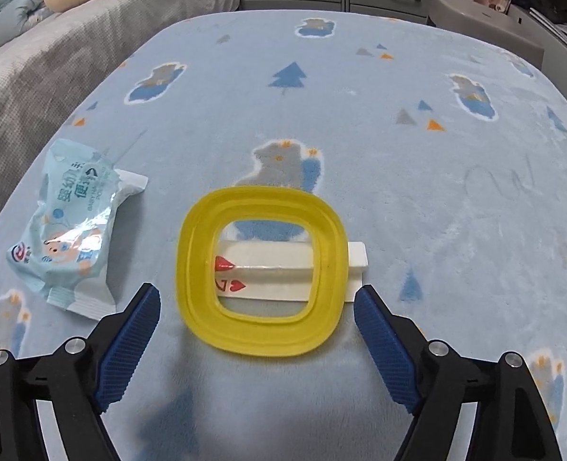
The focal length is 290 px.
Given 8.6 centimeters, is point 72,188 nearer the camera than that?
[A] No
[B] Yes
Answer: [A]
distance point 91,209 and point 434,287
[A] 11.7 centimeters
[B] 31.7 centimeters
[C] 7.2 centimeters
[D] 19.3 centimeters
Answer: [D]
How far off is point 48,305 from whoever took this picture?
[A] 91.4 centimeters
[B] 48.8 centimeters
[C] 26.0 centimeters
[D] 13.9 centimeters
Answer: [D]
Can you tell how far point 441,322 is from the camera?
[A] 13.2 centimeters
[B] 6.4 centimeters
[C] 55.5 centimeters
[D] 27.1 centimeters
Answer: [A]
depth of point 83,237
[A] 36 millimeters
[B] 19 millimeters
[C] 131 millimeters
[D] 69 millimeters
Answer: [C]
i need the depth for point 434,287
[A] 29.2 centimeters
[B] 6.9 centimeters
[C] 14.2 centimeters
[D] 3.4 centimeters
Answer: [C]
